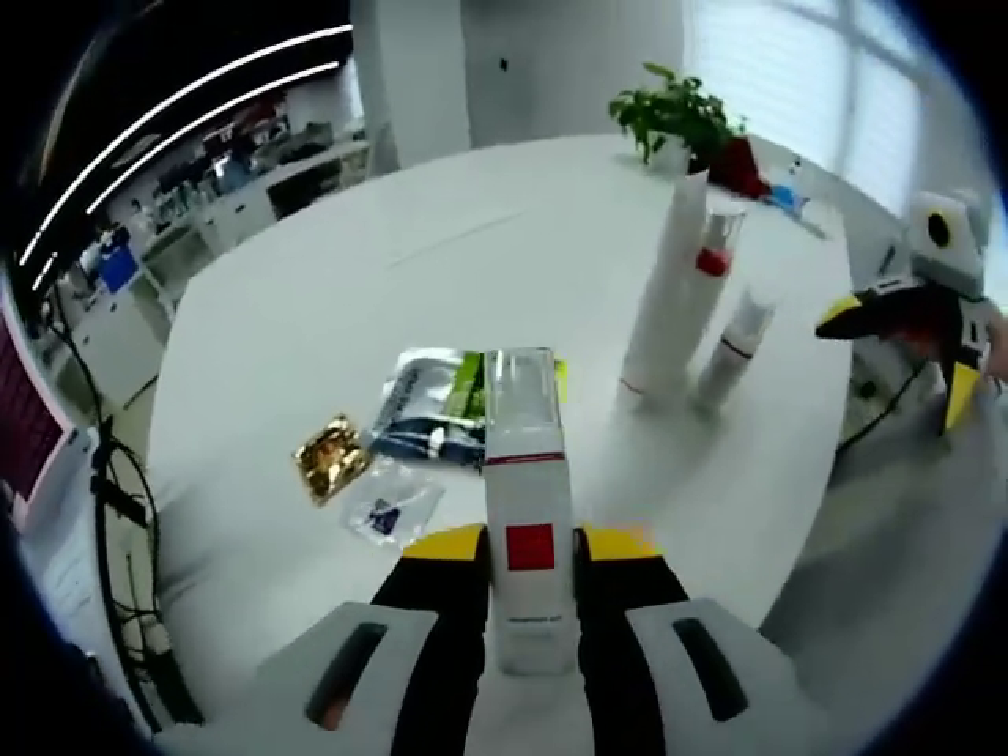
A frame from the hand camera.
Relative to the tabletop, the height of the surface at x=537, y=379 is 134 millimetres.
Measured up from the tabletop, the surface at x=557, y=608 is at 110 millimetres.
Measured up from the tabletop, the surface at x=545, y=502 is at 121 millimetres.
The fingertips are 101 millimetres off the tabletop.
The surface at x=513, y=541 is 116 millimetres above the tabletop.
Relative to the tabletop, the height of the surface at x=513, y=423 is 129 millimetres.
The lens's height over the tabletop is 227 millimetres.
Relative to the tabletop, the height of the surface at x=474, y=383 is 0 millimetres.
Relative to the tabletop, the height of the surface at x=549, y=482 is 124 millimetres.
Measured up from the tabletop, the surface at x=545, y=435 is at 129 millimetres.
